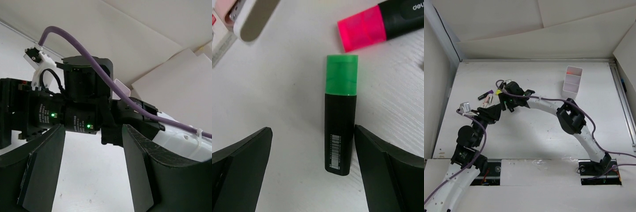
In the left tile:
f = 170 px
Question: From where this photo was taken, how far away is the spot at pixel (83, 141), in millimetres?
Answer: 527 mm.

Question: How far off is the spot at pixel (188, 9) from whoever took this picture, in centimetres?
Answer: 73.3 cm.

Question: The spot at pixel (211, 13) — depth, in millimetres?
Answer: 785 mm.

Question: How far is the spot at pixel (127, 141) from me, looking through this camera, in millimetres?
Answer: 120 mm.

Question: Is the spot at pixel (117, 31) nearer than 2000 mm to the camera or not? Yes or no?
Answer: Yes.

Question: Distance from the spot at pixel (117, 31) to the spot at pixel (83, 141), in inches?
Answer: 18.7 in.

